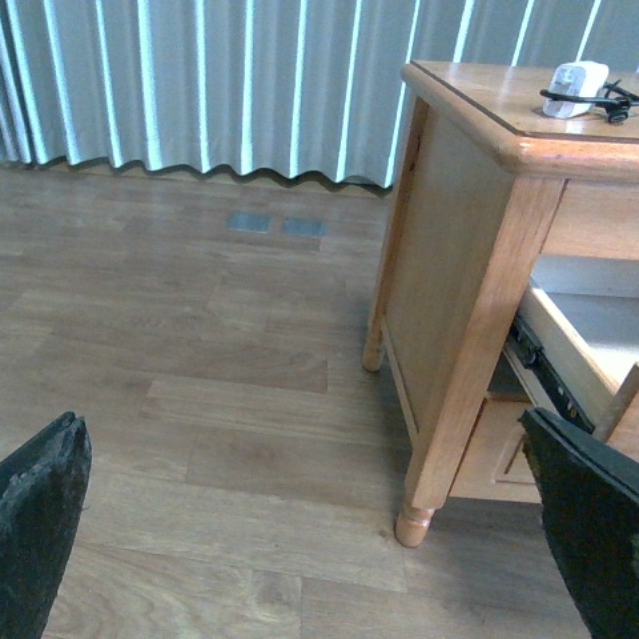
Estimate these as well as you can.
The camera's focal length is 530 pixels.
The gripper's remaining advance to be level with the drawer at 625,382 is 181 millimeters.
To line the gripper up with the drawer at 625,382, it needs to move 220 millimeters right.
